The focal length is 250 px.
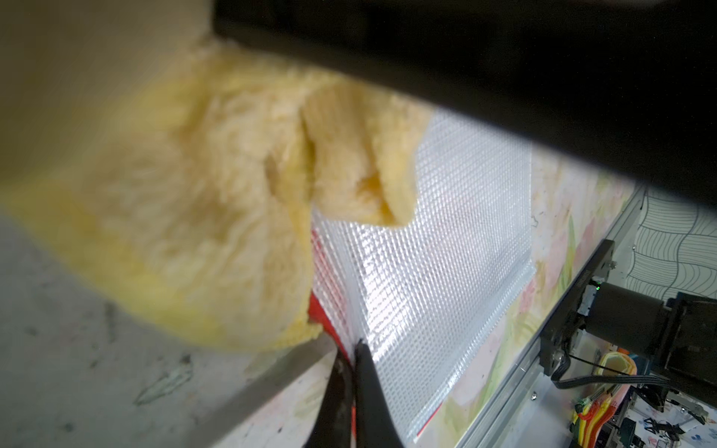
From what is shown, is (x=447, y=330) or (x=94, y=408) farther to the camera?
(x=447, y=330)

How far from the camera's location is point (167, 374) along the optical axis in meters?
0.07

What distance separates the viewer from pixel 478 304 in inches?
6.10

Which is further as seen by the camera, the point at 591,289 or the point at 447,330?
the point at 591,289

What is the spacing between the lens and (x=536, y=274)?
0.22 m

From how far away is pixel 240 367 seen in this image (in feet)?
0.26

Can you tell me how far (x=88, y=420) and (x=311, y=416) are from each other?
0.07 metres

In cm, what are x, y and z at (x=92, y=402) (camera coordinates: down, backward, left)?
(4.2, -6.0, 6.3)

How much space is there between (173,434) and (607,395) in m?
0.71

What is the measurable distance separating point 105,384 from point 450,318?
0.446ft

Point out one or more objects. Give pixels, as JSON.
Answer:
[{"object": "cloth", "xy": [193, 213]}]

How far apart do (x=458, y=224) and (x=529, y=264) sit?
5.01 inches

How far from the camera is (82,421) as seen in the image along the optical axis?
0.06 meters

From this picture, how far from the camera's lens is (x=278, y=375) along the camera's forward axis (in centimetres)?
8.9

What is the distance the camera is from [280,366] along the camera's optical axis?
8.8 cm

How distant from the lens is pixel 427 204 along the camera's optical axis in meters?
0.11

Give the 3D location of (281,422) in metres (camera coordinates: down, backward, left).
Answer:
(0.072, -0.094, 0.027)
